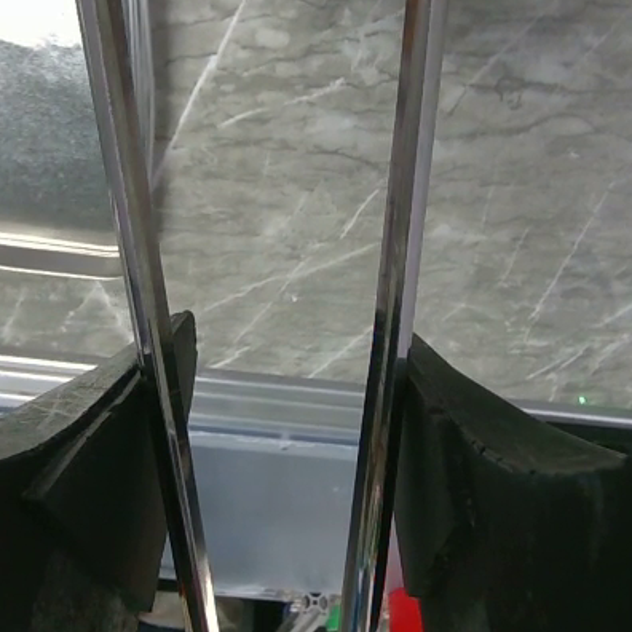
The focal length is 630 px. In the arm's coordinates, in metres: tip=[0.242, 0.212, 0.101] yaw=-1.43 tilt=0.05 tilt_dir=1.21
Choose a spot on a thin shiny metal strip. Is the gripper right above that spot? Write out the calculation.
Thin shiny metal strip: pixel (366, 530)
Going straight down, the gripper lands at: (304, 105)
Error right in the image ≈ 0.019 m
Error up in the image ≈ -0.001 m
Image right, in the arm's axes = (cos(yaw), sin(yaw)) = (cos(-1.43), sin(-1.43)) = (0.140, -0.990)
Image up, in the arm's axes = (-sin(yaw), cos(yaw)) = (0.990, 0.140)
Move = error right × image right + error up × image up = 0.019 × (0.140, -0.990) + (-0.001) × (0.990, 0.140) = (0.002, -0.019) m
New position = tip + move = (0.242, 0.212) + (0.002, -0.019) = (0.244, 0.193) m
Distance to move = √(0.002² + (-0.019)²) = 0.019 m
Lined up (within 0.02 m)? 0.019 < 0.02, so yes
